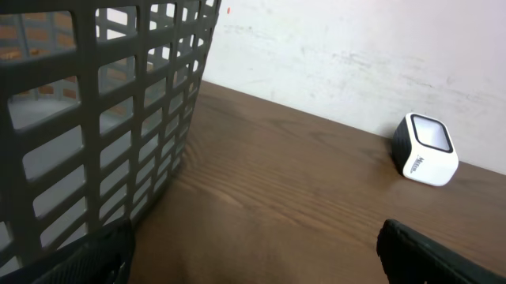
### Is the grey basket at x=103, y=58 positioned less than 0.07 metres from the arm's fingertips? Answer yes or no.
No

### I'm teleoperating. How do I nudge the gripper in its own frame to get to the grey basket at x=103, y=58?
Left 0.063 metres, up 0.057 metres, forward 0.041 metres

